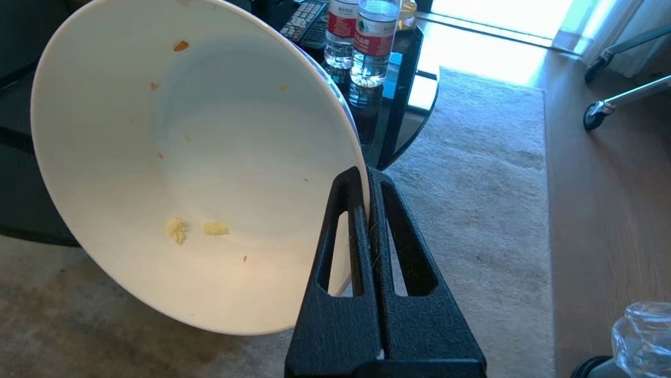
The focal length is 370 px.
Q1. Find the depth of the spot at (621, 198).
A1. Roughly 116.9 centimetres.

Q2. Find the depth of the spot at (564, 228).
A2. Roughly 106.1 centimetres.

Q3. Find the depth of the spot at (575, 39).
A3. Roughly 175.6 centimetres.

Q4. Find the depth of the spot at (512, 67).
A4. Roughly 165.9 centimetres.

